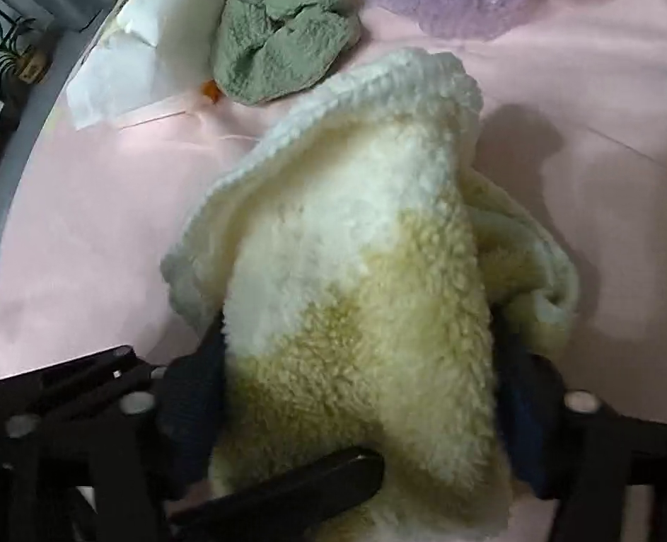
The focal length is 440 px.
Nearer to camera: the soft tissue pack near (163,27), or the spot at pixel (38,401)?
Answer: spot at pixel (38,401)
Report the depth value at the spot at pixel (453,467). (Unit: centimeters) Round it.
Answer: 9
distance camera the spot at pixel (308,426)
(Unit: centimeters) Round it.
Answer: 9
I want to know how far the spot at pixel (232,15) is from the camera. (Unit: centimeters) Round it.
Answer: 20
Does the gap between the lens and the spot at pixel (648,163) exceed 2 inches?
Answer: yes
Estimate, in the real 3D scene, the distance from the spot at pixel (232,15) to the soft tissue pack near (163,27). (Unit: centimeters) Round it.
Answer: 4
